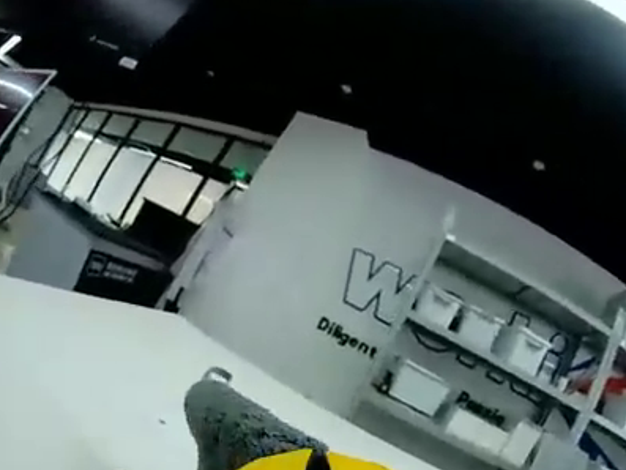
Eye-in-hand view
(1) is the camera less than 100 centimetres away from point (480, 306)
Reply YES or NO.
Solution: NO.
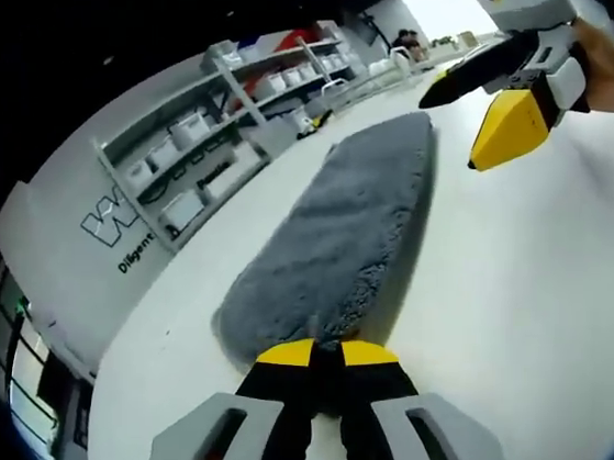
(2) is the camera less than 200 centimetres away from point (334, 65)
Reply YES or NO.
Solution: NO.
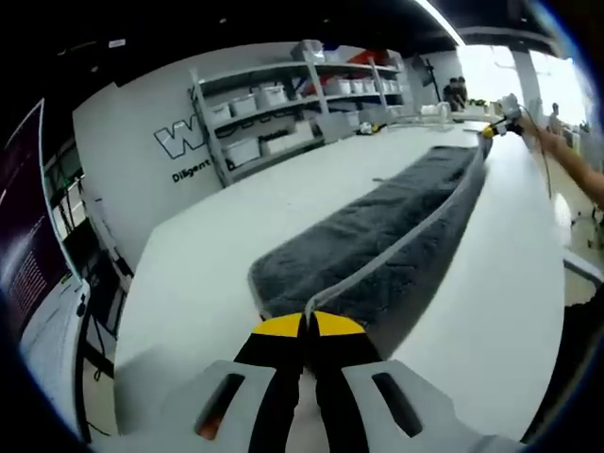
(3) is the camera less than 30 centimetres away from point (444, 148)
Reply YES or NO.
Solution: NO.
